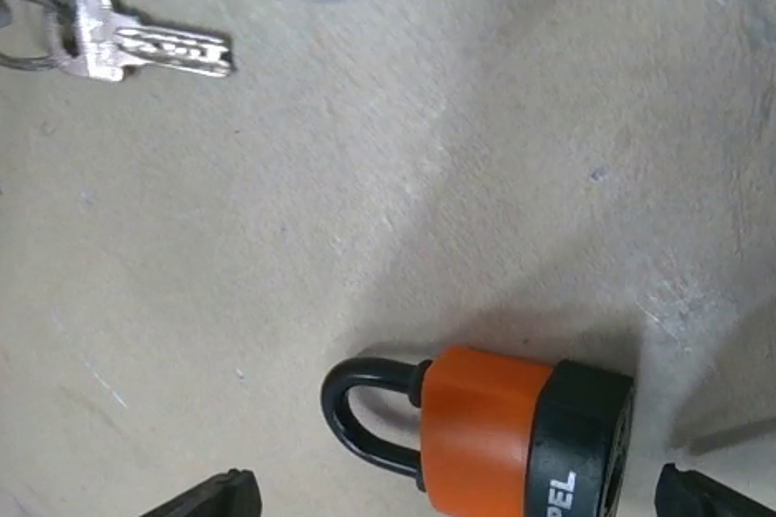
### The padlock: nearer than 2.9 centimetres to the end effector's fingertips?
yes

